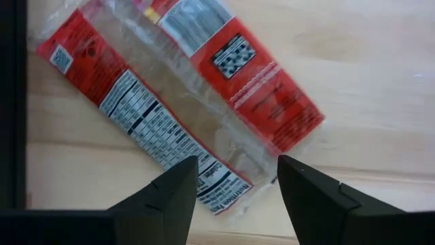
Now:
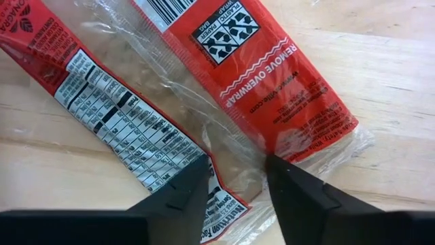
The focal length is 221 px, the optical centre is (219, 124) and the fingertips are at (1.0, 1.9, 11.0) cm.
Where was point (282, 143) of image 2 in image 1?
[274, 134]
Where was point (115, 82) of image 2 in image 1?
[147, 94]
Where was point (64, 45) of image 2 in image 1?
[115, 67]
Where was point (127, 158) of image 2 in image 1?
[153, 154]
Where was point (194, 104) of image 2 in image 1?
[211, 106]
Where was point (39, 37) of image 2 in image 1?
[99, 61]
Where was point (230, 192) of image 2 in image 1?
[237, 174]
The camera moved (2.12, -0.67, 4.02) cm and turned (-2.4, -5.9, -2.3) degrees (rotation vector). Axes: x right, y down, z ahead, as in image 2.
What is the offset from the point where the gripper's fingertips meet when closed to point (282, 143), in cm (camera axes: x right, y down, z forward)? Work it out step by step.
In image 1: (274, 134)
Lens distortion: small
Corrected for the turn = (274, 134) rotated by (2.4, 5.9, 2.3) degrees = (299, 128)
Disparity in x = 299 - 282 = 17 px
Pixels from centre = 299 - 219 = 80 px
Depth = (focal length * move right - pixels from centre * move ahead) / disparity = (221 * 2.12 - 80 * 4.02) / 17 = (468.52 - 321.6) / 17 = 146.92 / 17 = 8.6 cm
Right of the camera = (x - centre x) * depth / focal length = (282 - 219) * 8.6 / 221 = 2.5 cm
Down from the camera = (y - centre y) * depth / focal length = (143 - 124) * 8.6 / 221 = 0.7 cm
From the fingertips = (right, down, depth) - fingertips = (2.5, 0.7, 8.6) - (1.0, 1.9, 11.0) = (1.5, -1.2, -2.4) cm
Between the fingers? no
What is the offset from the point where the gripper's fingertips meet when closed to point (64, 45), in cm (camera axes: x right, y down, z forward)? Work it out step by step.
In image 1: (115, 67)
Lens distortion: small
Corrected for the turn = (115, 67) rotated by (2.4, 5.9, 2.3) degrees = (143, 56)
Disparity in x = 143 - 64 = 79 px
Pixels from centre = 143 - 219 = -76 px
Depth = (focal length * move right - pixels from centre * move ahead) / disparity = (221 * 2.12 - (-76) * 4.02) / 79 = (468.52 - (-305.52)) / 79 = 774.04 / 79 = 9.8 cm
Right of the camera ≈ -7.0 cm
Down from the camera ≈ -3.6 cm
From the fingertips = (right, down, depth) - fingertips = (-7.0, -3.6, 9.8) - (1.0, 1.9, 11.0) = (-8.0, -5.5, -1.2) cm
Between the fingers? no
